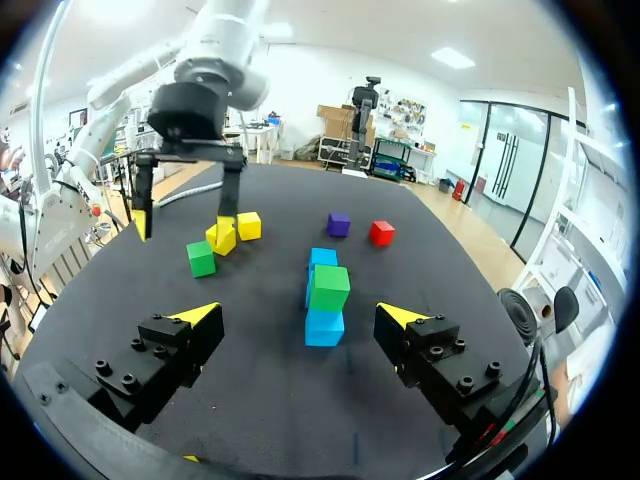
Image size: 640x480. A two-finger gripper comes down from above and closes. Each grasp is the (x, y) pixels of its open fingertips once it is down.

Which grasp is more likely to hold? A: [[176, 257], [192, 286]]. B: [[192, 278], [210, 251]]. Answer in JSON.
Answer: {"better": "B", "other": "slips"}

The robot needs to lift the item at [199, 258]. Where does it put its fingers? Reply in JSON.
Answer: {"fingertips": [[183, 268], [221, 259]]}

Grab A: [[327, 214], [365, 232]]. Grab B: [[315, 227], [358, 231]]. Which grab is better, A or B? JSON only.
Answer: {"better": "B", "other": "slips"}

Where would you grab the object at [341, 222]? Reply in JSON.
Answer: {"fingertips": [[318, 219], [358, 238]]}

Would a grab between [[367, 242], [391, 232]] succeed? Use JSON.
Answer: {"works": true}

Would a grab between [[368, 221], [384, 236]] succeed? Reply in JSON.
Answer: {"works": false, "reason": "finger_hits_object"}

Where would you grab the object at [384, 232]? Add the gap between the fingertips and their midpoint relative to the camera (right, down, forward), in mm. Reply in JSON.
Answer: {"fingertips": [[364, 230], [396, 242]], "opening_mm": 62, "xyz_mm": [128, 7, 351]}

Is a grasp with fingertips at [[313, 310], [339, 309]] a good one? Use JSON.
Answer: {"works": false, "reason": "too_narrow"}

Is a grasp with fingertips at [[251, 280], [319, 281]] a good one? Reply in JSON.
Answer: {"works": false, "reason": "finger_hits_object"}

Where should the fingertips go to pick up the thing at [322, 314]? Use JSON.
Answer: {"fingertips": [[297, 305], [353, 310]]}

